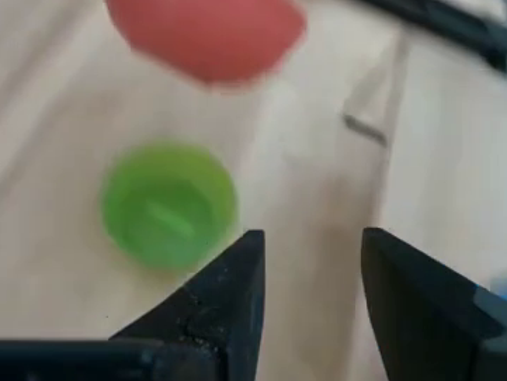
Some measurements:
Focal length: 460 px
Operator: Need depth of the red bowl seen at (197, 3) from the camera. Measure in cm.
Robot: about 27.2 centimetres
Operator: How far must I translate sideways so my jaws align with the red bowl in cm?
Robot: left: 5.1 centimetres
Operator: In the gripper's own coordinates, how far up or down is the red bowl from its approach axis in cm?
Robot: up: 5.4 centimetres
